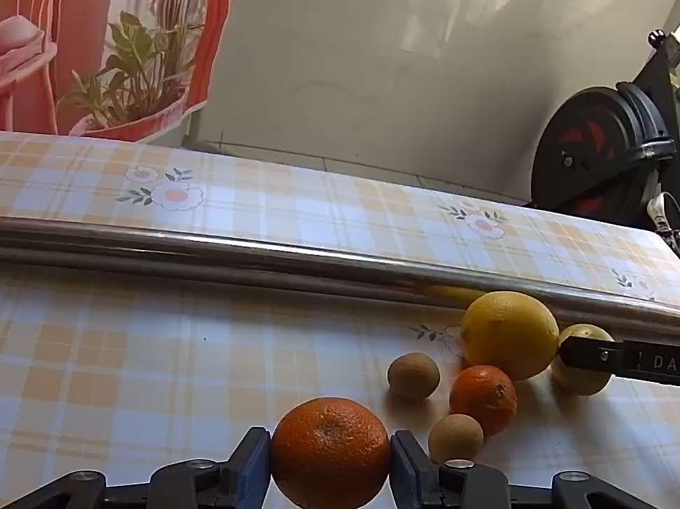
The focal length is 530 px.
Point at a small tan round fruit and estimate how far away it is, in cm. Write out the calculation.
Location: (413, 375)
Edge pixels: (388, 383), (439, 370)
Size in the image = √((439 − 388)² + (383 − 370)²) = 53 px
Actual size ≈ 2.9 cm
Depth = focal length × actual size ÷ size in the image = 530 × 2.9 ÷ 53 = 29.0 cm
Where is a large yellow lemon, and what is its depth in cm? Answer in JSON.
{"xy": [510, 331], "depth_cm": 28.8}
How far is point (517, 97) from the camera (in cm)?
139.9
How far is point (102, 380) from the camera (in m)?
0.24
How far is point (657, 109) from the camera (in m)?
0.97
